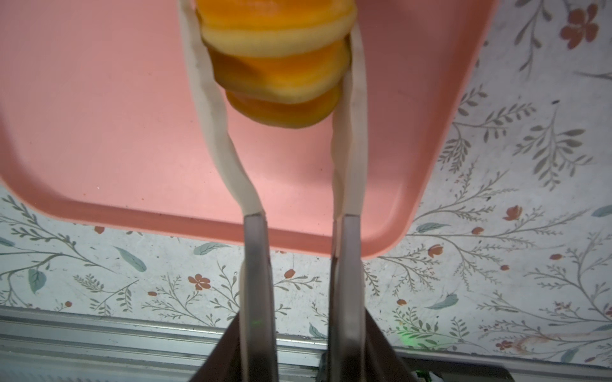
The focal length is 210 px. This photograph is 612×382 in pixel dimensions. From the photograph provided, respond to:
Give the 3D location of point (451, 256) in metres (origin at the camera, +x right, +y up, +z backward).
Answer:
(0.117, -0.052, -0.169)

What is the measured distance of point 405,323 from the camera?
202 mm

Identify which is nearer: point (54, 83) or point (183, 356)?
point (54, 83)

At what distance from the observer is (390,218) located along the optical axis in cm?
15.2

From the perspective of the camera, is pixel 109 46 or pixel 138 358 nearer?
pixel 109 46

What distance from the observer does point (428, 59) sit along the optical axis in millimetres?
114

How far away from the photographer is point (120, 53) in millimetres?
116

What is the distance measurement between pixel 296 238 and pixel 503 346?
239mm

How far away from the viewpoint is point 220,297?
0.638 feet

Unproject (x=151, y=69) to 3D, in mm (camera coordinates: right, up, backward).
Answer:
(-85, 61, -119)

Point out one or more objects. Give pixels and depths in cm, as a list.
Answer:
- ridged roll (278,83): 7.8 cm

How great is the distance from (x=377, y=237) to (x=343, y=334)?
0.10 metres

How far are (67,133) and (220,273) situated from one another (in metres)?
0.14

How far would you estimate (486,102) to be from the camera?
0.12 m

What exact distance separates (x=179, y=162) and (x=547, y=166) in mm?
240

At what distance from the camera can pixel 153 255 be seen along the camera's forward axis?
0.18m

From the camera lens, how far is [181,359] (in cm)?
23.3

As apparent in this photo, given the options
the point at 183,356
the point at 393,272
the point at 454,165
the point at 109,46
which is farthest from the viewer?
the point at 183,356
